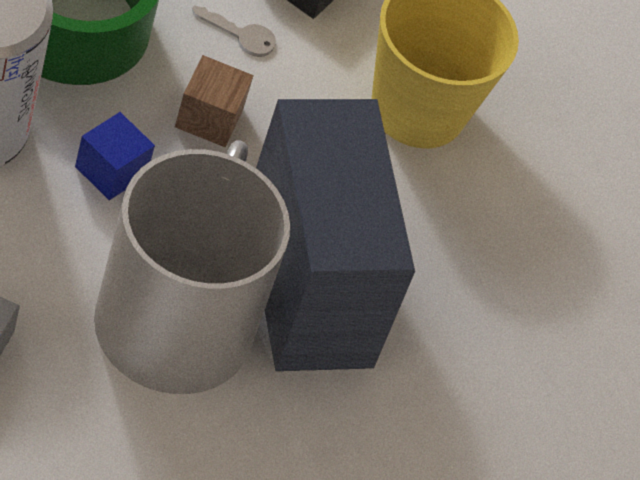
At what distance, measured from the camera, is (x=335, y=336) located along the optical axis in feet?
4.541

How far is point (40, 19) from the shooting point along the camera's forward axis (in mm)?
1369

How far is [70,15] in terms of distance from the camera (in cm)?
151.8

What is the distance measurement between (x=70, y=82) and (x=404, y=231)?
24.4 cm

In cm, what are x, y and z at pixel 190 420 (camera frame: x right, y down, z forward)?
(-6.9, 9.6, 137.6)

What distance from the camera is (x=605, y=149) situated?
1.546m

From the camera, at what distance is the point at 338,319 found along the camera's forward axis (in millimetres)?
1370

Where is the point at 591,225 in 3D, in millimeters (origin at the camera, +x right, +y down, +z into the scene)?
(158, -8, 1510)

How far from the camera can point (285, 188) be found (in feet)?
4.518

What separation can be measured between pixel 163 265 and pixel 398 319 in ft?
0.441

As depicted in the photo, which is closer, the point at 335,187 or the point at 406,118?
the point at 335,187

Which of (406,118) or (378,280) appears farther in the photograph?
(406,118)

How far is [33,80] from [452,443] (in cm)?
29.9

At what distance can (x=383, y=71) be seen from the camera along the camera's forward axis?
1.478 m

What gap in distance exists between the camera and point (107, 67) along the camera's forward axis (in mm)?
1484

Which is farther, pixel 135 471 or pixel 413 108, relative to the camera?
pixel 413 108

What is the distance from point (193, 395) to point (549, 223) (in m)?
0.251
